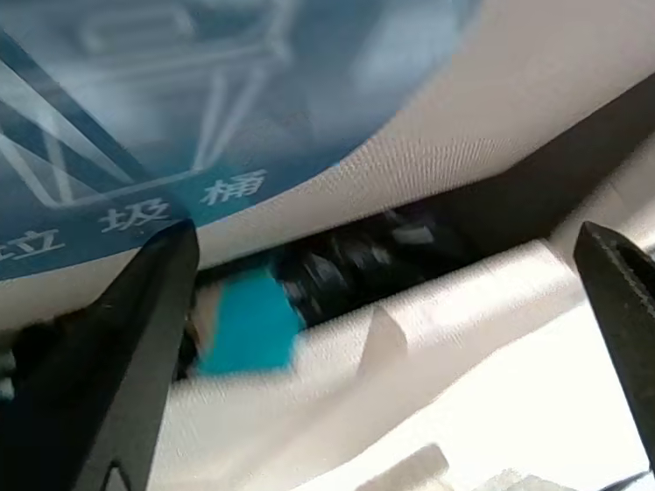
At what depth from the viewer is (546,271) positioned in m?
0.207

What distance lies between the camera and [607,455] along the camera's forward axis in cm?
77.3

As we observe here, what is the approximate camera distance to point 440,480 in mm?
708

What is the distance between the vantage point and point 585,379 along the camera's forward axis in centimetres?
83.2

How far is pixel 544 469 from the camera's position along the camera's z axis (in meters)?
0.744

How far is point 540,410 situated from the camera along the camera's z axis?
31.05 inches
